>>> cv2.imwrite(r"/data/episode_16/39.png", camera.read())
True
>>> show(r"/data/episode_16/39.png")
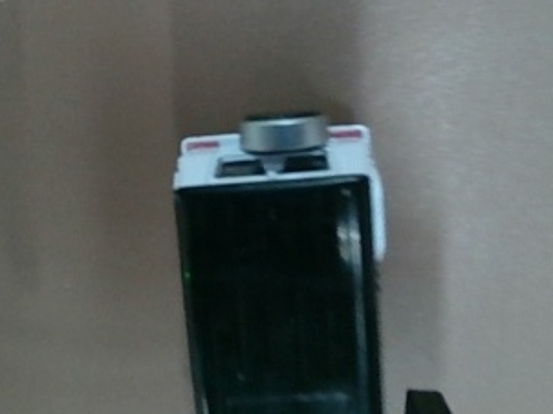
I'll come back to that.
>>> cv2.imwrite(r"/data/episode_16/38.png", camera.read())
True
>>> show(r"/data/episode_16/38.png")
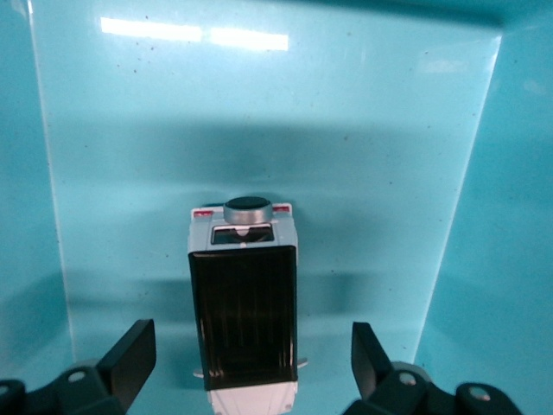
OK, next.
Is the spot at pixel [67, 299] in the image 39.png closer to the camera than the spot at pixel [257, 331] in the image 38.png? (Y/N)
N

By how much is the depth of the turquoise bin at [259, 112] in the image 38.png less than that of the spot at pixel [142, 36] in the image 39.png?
3.0 cm

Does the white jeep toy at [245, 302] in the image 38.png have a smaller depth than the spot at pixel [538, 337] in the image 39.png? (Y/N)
Y

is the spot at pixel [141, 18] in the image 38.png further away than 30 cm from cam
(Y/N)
N

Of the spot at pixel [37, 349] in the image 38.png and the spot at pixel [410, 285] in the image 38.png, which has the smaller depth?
the spot at pixel [37, 349] in the image 38.png

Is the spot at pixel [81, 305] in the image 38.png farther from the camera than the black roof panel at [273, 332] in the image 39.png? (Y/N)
Y

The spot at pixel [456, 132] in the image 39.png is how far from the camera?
around 20.1 cm

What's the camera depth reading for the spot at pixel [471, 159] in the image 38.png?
around 18.3 cm

